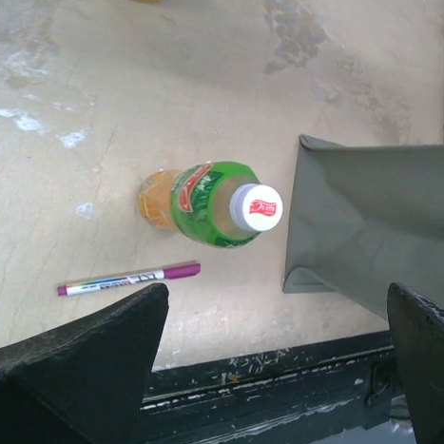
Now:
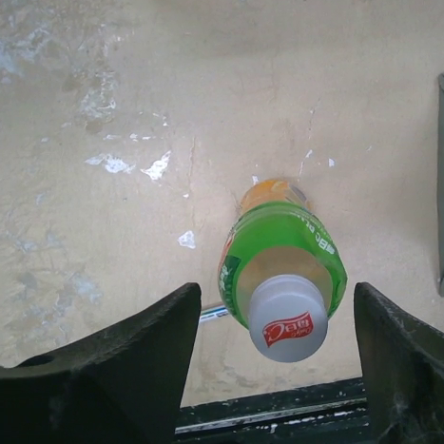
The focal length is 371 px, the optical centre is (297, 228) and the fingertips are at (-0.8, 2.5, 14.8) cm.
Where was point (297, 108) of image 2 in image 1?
[205, 127]
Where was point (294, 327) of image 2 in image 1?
[266, 208]
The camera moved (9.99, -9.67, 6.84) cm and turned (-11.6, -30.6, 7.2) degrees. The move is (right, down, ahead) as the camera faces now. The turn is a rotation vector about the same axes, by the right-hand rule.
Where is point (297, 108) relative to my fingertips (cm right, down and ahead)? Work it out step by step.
In image 1: (205, 127)
Lens distortion: small
With the camera's turn undone = (205, 127) rotated by (11.6, 30.6, -7.2) degrees = (391, 39)
Disparity in x = 391 − 297 = 94 px
Pixels from centre = 391 − 297 = 94 px
Depth = (focal length × move right − pixels from centre × move ahead) / disparity = (371 × 9.99 − 94 × 6.84) / 94 = (3706.29 − 642.96) / 94 = 3063.33 / 94 = 32.6 cm
Right of the camera = (x − centre x) × depth / focal length = (297 − 297) × 32.6 / 371 = 0.0 cm
Down from the camera = (y − centre y) × depth / focal length = (108 − 228) × 32.6 / 371 = -10.5 cm
Offset = (right, down, depth) − fingertips = (0.0, -10.5, 32.6) − (-0.8, 2.5, 14.8) = (0.8, -13.0, 17.8) cm
Between the fingers? no
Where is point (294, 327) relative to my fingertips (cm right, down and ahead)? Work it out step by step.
In image 1: (266, 208)
Lens distortion: small
With the camera's turn undone = (266, 208) rotated by (11.6, 30.6, -7.2) degrees = (471, 113)
Disparity in y = 113 − 327 = -214 px
Pixels from centre = 113 − 228 = -115 px
Depth = (focal length × move down − pixels from centre × move ahead) / disparity = (371 × (-9.67) − (-115) × 6.84) / (-214) = (-3587.57 − (-786.6)) / (-214) = -2800.97 / (-214) = 13.1 cm
Right of the camera = (x − centre x) × depth / focal length = (294 − 297) × 13.1 / 371 = -0.1 cm
Down from the camera = (y − centre y) × depth / focal length = (327 − 228) × 13.1 / 371 = 3.5 cm
Offset = (right, down, depth) − fingertips = (-0.1, 3.5, 13.1) − (-0.8, 2.5, 14.8) = (0.7, 1.0, -1.7) cm
Between the fingers? yes
